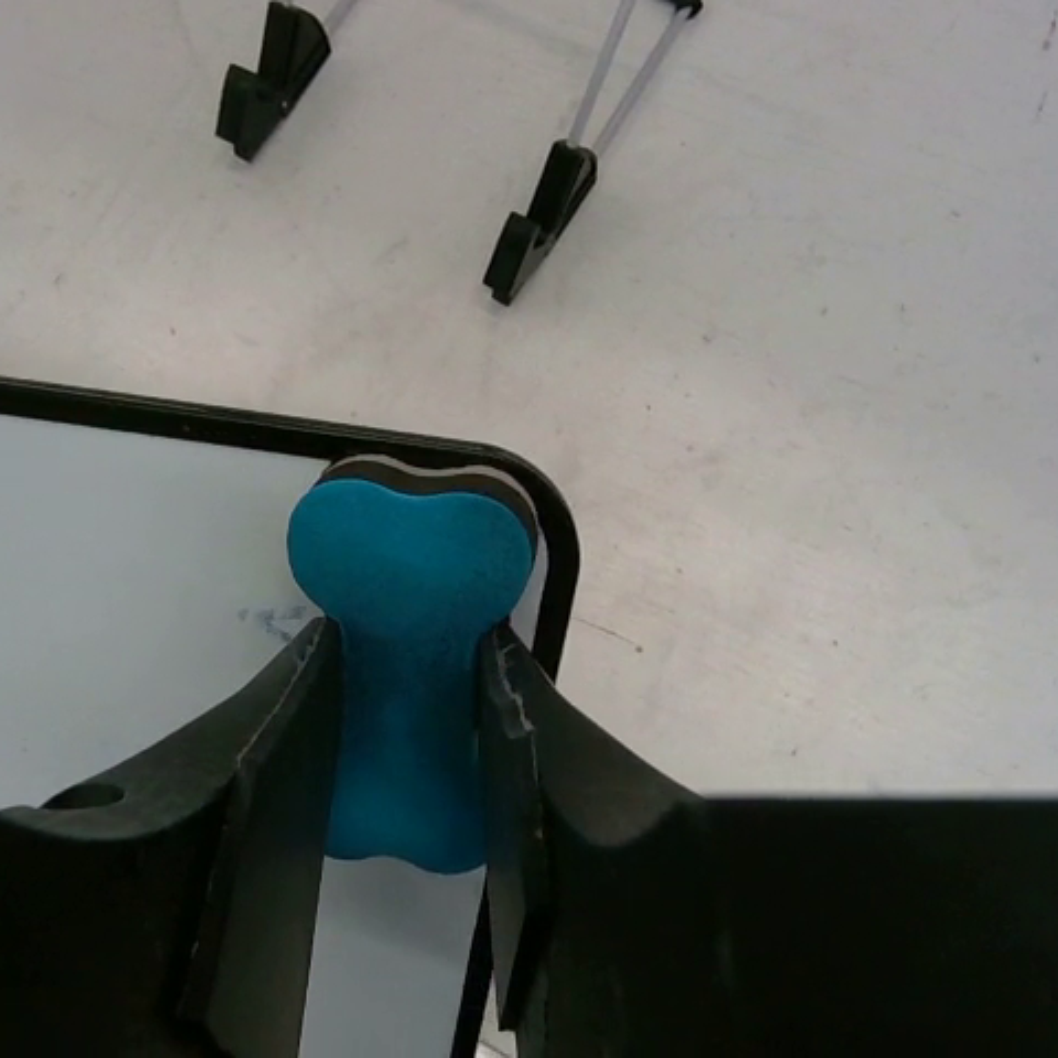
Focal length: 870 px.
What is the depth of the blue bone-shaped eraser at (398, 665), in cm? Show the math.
Actual size ≈ 6.3 cm
Opposite edges: (378, 854), (419, 471)
Size in the image = √((419 - 378)² + (854 - 471)²) = 385 px
Depth = focal length · actual size / size in the image = 870 · 6.3 / 385 = 14.2 cm
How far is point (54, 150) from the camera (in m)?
0.423
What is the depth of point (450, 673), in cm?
13.4
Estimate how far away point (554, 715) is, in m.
0.101
